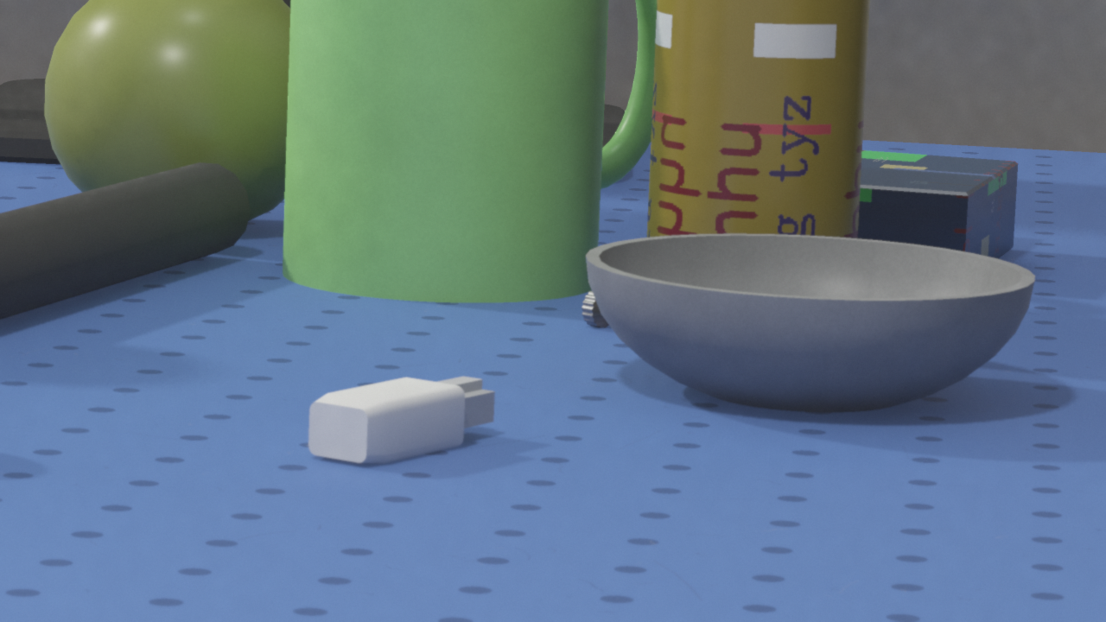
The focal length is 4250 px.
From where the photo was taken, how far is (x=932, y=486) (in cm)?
87.2

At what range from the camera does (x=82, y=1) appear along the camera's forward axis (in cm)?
163.2

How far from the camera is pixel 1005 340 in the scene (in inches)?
37.56

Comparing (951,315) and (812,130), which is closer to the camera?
(951,315)

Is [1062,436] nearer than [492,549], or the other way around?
[492,549]

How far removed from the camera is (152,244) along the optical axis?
1.088m

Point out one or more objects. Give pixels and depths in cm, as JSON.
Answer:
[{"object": "bowl", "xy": [808, 332], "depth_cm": 92.2}]

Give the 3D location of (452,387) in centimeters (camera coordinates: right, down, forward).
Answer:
(-2.1, 1.6, 89.0)

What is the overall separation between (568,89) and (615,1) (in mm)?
516

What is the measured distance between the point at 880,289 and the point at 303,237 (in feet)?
0.565

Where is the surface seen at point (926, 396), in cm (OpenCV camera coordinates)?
(8.4, 1.9, 95.9)

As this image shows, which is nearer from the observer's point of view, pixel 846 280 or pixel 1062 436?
pixel 1062 436

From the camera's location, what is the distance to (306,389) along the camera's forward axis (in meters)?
0.956

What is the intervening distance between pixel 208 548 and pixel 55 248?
262mm

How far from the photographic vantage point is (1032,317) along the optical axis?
1106mm

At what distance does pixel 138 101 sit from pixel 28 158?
185 mm

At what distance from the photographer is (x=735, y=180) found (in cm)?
104.3

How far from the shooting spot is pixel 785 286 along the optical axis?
3.334ft
